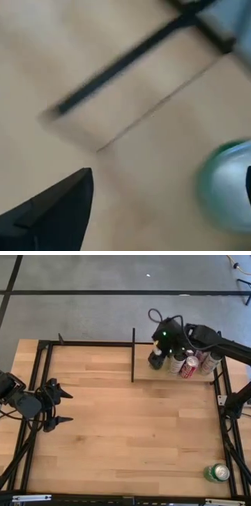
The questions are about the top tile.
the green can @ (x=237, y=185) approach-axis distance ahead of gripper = 14 cm
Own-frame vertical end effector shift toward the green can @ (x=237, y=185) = down
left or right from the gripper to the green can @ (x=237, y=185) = right
